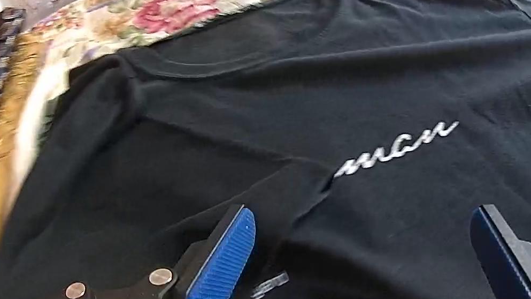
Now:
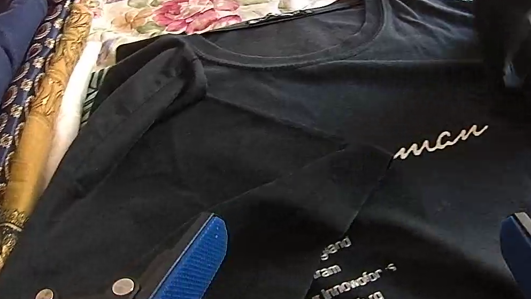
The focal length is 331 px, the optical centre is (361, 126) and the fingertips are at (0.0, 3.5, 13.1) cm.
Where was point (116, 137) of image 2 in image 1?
[61, 172]
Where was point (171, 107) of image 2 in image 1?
[110, 133]
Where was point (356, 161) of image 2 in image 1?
[294, 181]
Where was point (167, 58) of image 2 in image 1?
[105, 80]
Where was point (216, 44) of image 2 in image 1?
[161, 55]
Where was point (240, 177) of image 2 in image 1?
[175, 207]
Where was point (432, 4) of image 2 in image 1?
out of view
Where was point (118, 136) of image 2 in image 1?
[62, 170]
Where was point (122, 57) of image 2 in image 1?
[72, 81]
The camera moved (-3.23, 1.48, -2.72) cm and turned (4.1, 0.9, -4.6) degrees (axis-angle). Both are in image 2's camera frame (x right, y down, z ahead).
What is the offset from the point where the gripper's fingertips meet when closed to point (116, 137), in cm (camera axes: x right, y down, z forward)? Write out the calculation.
In image 1: (61, 172)
Lens distortion: too large to triangulate
Depth ≈ 14.4 cm
Right of the camera ≈ -13.4 cm
Down from the camera ≈ 0.6 cm
From the fingertips = (right, down, depth) − fingertips = (-13.4, 0.6, 14.4) − (0.0, 3.5, 13.1) = (-13.4, -2.9, 1.3) cm
Would closing now pinch that exact spot? no
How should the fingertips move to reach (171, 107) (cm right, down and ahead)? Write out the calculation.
In image 1: (110, 133)
Lens distortion: too large to triangulate
Depth ≈ 18.0 cm
Right of the camera ≈ -11.8 cm
Down from the camera ≈ -1.2 cm
From the fingertips = (right, down, depth) − fingertips = (-11.8, -1.2, 18.0) − (0.0, 3.5, 13.1) = (-11.8, -4.7, 4.9) cm
Would closing now pinch that exact spot? no
